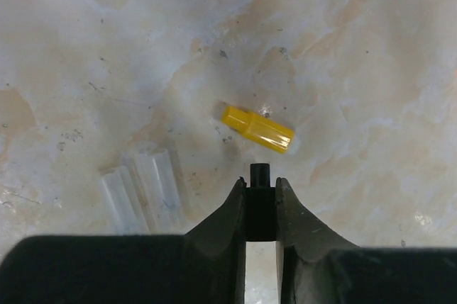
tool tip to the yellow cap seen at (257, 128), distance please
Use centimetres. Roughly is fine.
3 centimetres
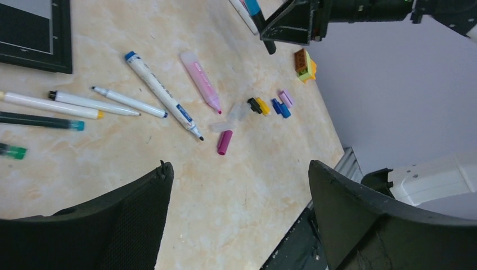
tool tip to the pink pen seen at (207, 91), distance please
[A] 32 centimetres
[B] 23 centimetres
B
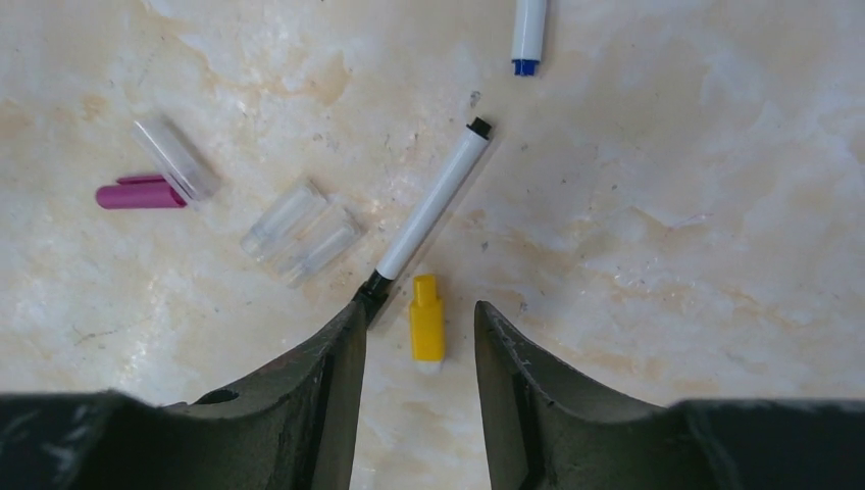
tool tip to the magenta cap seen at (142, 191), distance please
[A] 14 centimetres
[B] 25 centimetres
A
